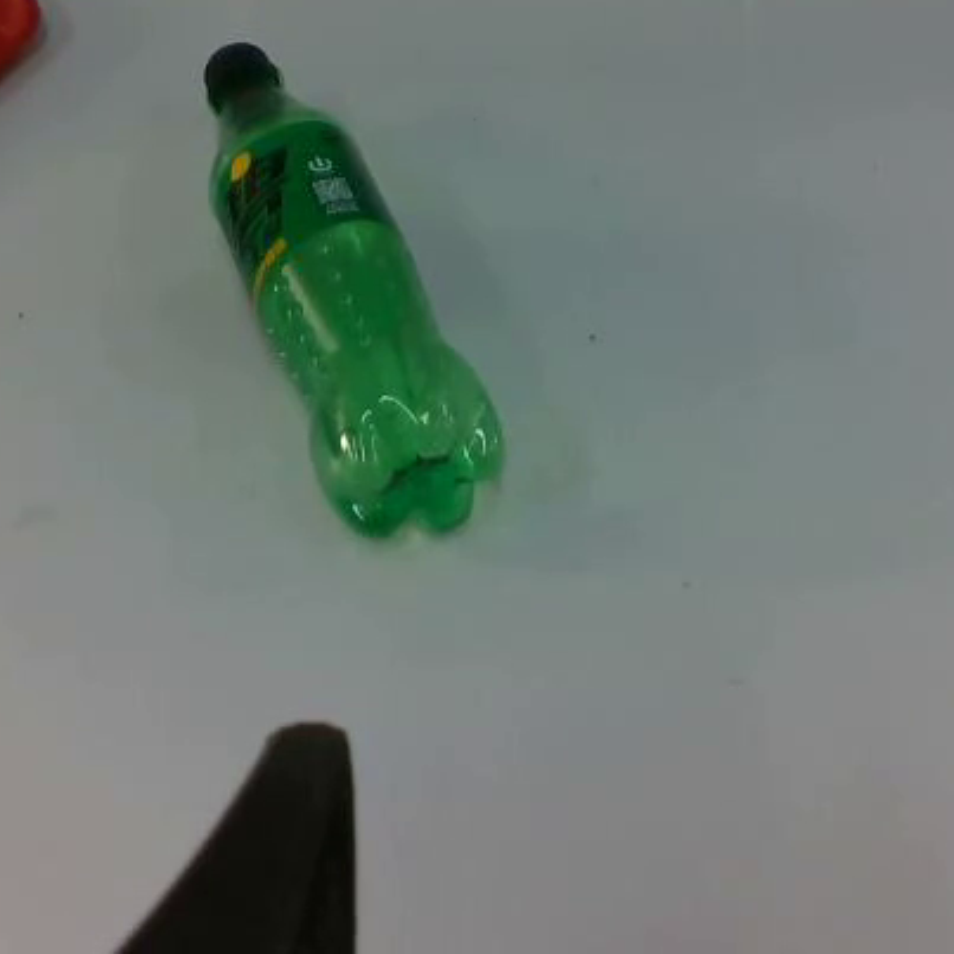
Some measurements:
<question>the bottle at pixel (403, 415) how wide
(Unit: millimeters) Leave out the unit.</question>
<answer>56</answer>
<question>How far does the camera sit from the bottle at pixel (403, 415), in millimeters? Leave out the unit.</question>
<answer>450</answer>
